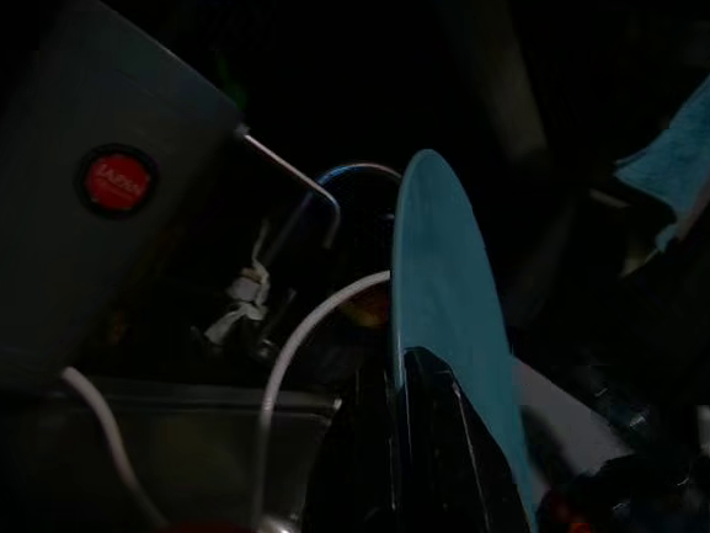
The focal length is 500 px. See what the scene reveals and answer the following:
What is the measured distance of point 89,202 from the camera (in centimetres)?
29.2

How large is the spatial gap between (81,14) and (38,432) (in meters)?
0.29

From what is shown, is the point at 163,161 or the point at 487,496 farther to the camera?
the point at 163,161

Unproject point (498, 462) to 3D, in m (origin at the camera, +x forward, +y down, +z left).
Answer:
(0.074, 0.029, -0.022)

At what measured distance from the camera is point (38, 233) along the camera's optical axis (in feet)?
0.94

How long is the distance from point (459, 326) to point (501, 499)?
0.14 metres

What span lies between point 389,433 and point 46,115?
0.928ft

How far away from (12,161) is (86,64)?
68 millimetres

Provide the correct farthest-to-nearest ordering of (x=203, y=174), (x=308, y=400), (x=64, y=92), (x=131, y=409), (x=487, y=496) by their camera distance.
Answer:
1. (x=308, y=400)
2. (x=131, y=409)
3. (x=203, y=174)
4. (x=64, y=92)
5. (x=487, y=496)

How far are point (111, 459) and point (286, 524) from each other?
1.071 ft

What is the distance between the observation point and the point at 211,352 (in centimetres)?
55.7

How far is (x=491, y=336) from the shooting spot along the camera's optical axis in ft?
0.77

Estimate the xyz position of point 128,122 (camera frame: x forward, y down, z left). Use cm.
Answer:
(28.8, -8.4, 13.1)

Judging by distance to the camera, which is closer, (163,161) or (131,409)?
(163,161)

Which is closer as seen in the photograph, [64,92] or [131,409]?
[64,92]

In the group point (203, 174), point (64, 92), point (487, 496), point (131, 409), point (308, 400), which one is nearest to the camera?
point (487, 496)

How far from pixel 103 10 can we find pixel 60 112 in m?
0.06

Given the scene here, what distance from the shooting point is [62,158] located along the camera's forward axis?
278mm

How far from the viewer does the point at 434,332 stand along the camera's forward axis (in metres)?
0.18

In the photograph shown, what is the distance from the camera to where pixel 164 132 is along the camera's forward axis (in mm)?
303

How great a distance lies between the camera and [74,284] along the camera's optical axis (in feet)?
1.03

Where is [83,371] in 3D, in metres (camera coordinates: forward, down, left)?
(0.434, 0.092, 0.238)

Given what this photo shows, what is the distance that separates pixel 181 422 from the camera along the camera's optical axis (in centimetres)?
49.9
